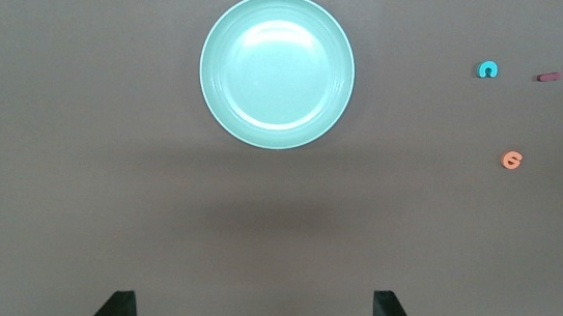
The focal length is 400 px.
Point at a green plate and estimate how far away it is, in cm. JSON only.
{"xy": [276, 62], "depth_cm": 53.1}
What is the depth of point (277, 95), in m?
0.54
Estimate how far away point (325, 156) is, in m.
0.56
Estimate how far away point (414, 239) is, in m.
0.59
